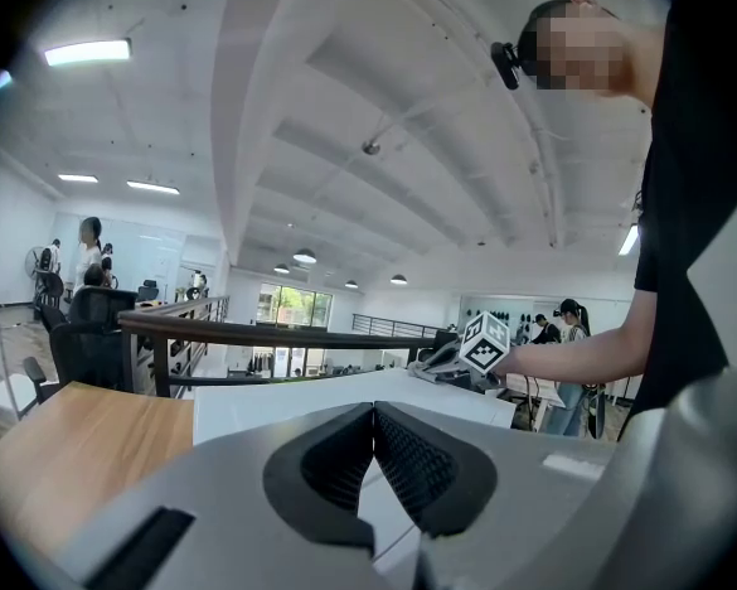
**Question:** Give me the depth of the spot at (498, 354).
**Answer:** I'd say 0.9 ft.

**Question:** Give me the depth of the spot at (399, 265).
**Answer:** I'd say 21.3 ft.

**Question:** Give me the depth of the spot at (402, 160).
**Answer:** I'd say 9.1 ft.

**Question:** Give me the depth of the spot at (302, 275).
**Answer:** I'd say 23.0 ft.

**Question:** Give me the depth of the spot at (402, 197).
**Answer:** I'd say 12.2 ft.

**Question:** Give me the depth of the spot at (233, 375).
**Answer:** I'd say 19.3 ft.

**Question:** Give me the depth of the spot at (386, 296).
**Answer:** It's 21.6 ft away.

